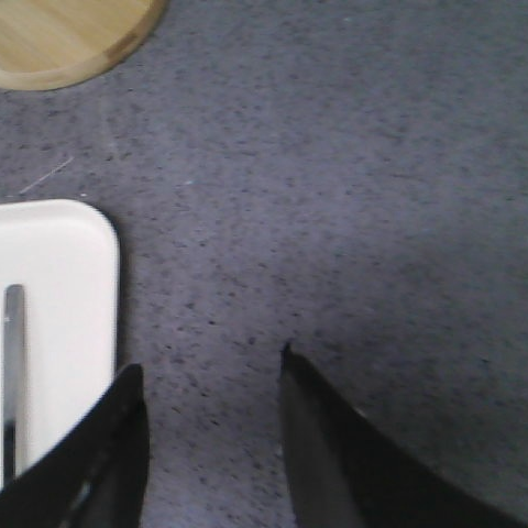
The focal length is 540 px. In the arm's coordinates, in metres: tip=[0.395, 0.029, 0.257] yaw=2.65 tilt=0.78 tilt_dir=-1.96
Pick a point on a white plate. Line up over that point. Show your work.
White plate: pixel (54, 246)
Where the gripper would land: (250, 449)
Gap right in the image: about -0.098 m
Gap up in the image: about 0.103 m
Image right, in the arm's axes = (cos(yaw), sin(yaw)) = (cos(2.65), sin(2.65)) = (-0.882, 0.472)
Image up, in the arm's axes = (-sin(yaw), cos(yaw)) = (-0.472, -0.882)
Move = gap right * image right + gap up * image up = -0.098 * (-0.882, 0.472) + 0.103 * (-0.472, -0.882) = (0.038, -0.137) m
Target = tip + move = (0.395, 0.029) + (0.038, -0.137) = (0.433, -0.108) m
Distance to move = sqrt(0.038^2 + (-0.137)^2) = 0.142 m
Lined up already (within 0.02 m)? 0.142 >= 0.02, so no
